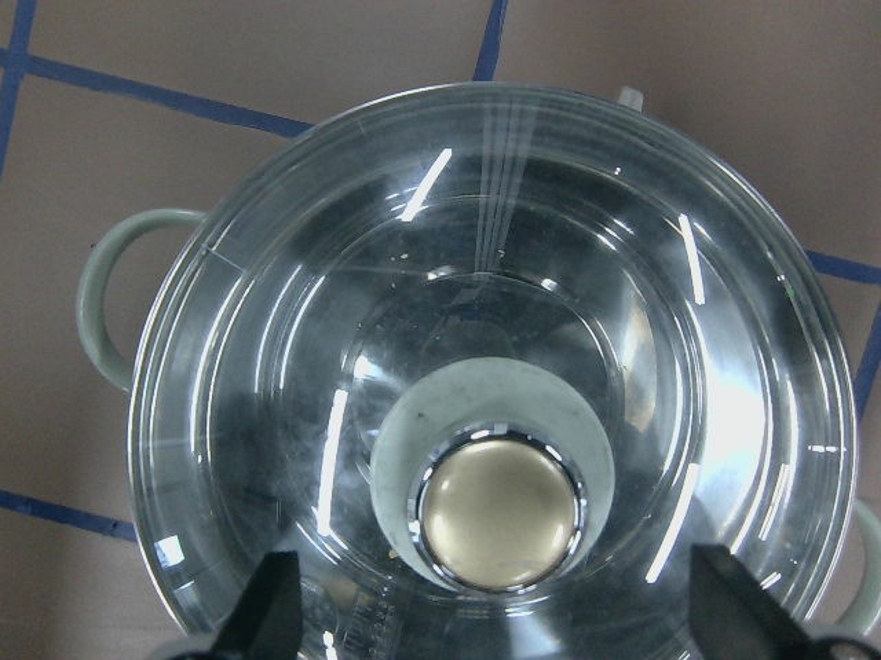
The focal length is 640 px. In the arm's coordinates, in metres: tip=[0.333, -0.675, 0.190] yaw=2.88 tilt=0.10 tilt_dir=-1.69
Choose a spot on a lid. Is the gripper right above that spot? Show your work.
Lid: at (555, 398)
Spot straight below the gripper: (490, 560)
Error right in the image ≈ 0.020 m
Error up in the image ≈ 0.037 m
Image right, in the arm's axes = (cos(yaw), sin(yaw)) = (cos(2.88), sin(2.88)) = (-0.966, 0.259)
Image up, in the arm's axes = (-sin(yaw), cos(yaw)) = (-0.259, -0.966)
Move = error right · image right + error up · image up = 0.020 · (-0.966, 0.259) + 0.037 · (-0.259, -0.966) = (-0.029, -0.031) m
New position = tip + move = (0.333, -0.675) + (-0.029, -0.031) = (0.304, -0.706) m
Distance to move = √((-0.029)² + (-0.031)²) = 0.042 m
Lined up (within 0.02 m)? 0.042 ≥ 0.02, so no
